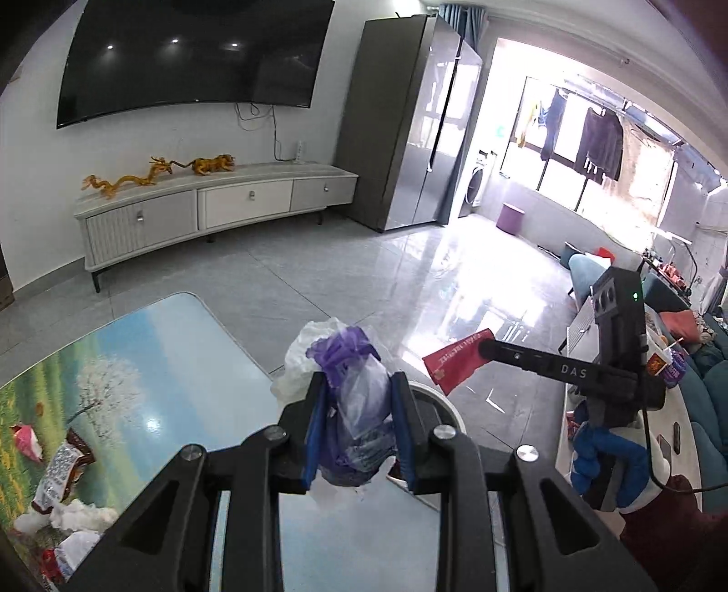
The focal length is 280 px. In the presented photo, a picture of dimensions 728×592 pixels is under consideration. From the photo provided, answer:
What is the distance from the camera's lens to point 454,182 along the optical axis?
2.354 m

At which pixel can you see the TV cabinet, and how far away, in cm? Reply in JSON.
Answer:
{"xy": [219, 205], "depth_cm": 125.3}

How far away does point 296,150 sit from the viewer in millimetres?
1712

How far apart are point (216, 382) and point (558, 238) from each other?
158.99 inches

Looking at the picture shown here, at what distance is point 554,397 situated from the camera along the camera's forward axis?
3.323ft

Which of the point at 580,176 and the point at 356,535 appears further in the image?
the point at 580,176

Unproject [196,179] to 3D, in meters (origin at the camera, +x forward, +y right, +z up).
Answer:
(1.122, -0.820, 0.641)

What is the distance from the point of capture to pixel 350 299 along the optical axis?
1.282 metres

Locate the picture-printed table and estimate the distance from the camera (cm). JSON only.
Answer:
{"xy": [173, 360], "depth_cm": 27.6}

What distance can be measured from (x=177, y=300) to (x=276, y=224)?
155.8 cm

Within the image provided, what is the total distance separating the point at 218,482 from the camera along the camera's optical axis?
0.200ft

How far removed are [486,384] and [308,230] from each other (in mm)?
1421

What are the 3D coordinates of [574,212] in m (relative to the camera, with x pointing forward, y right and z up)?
(2.709, 2.812, 1.239)

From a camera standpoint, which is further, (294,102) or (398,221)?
(398,221)

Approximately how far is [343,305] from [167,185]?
1.038 meters

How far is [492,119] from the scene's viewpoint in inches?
93.50

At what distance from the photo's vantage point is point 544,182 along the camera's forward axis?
2.910 metres

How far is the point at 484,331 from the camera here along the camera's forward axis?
0.246m

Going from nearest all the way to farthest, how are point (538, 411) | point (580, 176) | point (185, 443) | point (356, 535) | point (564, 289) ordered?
point (356, 535), point (185, 443), point (538, 411), point (564, 289), point (580, 176)
